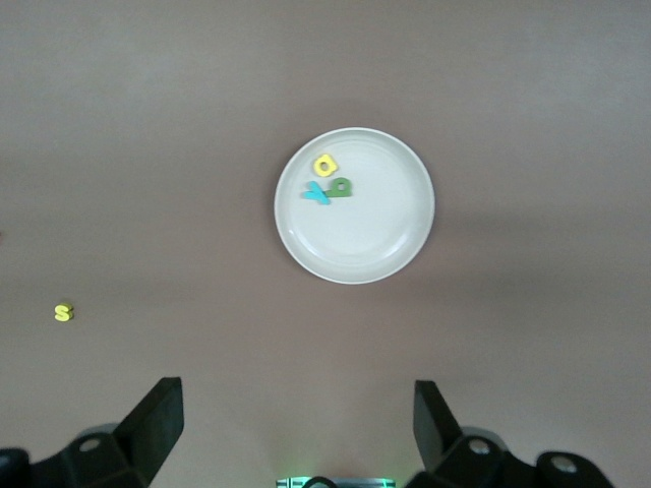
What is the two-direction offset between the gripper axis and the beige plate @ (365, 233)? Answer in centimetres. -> 6.4 cm to the right; 3.4 cm up
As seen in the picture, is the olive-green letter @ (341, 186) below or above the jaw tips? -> above
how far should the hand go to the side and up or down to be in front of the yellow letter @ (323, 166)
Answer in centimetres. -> 0.9 cm to the right; 12.0 cm up
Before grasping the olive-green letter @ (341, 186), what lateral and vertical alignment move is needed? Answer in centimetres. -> 3.1 cm to the right; 9.5 cm up
